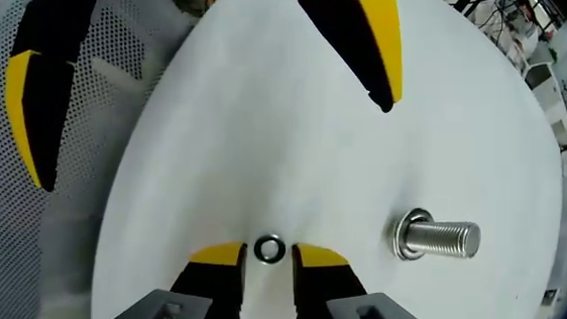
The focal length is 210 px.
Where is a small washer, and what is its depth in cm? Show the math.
Location: (270, 249)
Edge pixels: (254, 249), (285, 249)
Span in the image = 285 - 254 = 31 px
Physical span: about 1.8 cm
Distance from the camera = focal length * physical span / span in the image = 210 * 1.8 / 31 = 12.2 cm
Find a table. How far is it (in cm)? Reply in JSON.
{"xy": [263, 107], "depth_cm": 14.6}
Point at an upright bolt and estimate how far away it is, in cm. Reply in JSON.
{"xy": [435, 236], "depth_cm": 7.6}
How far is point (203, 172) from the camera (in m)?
0.136
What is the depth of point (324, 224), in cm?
12.6
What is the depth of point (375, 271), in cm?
11.6
